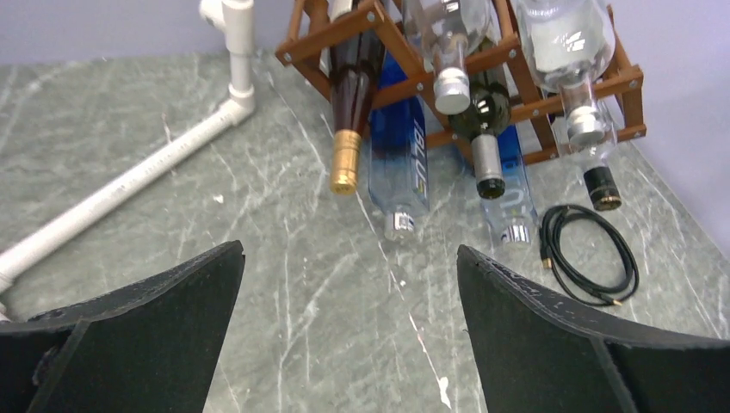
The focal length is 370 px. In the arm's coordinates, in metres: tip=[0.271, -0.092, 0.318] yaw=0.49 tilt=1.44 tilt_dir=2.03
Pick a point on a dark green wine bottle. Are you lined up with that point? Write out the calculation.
Dark green wine bottle: at (479, 122)
Spot straight below the gripper: (293, 367)
Gap right in the image ≈ 0.171 m
Gap up in the image ≈ 0.241 m
Image right, in the arm's axes = (cos(yaw), sin(yaw)) = (cos(0.49), sin(0.49)) = (0.882, 0.471)
Image up, in the arm's axes = (-sin(yaw), cos(yaw)) = (-0.471, 0.882)
Move = gap right * image right + gap up * image up = 0.171 * (0.882, 0.471) + 0.241 * (-0.471, 0.882) = (0.037, 0.293) m
New position = tip + move = (0.271, -0.092) + (0.037, 0.293) = (0.308, 0.201) m
Distance to move = sqrt(0.037^2 + 0.293^2) = 0.295 m
Lined up (within 0.02 m)? 0.295 >= 0.02, so no
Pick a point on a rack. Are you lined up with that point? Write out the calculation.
Rack: at (619, 83)
Spot straight below the gripper: (293, 367)
Gap right in the image ≈ 0.321 m
Gap up in the image ≈ 0.280 m
Image right, in the arm's axes = (cos(yaw), sin(yaw)) = (cos(0.49), sin(0.49)) = (0.882, 0.471)
Image up, in the arm's axes = (-sin(yaw), cos(yaw)) = (-0.471, 0.882)
Move = gap right * image right + gap up * image up = 0.321 * (0.882, 0.471) + 0.280 * (-0.471, 0.882) = (0.151, 0.398) m
New position = tip + move = (0.271, -0.092) + (0.151, 0.398) = (0.422, 0.306) m
Distance to move = sqrt(0.151^2 + 0.398^2) = 0.426 m
Lined up (within 0.02 m)? 0.426 >= 0.02, so no
